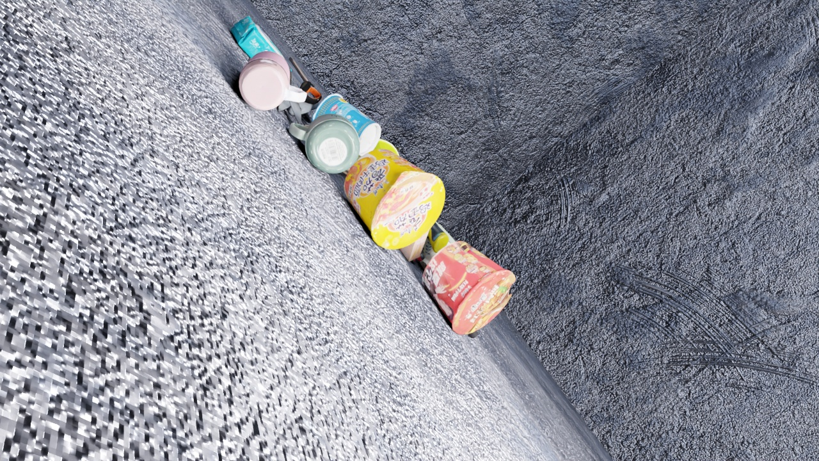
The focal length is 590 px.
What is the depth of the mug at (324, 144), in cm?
91.2
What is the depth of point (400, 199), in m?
0.870
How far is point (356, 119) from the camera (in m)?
1.092
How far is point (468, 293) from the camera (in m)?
0.951
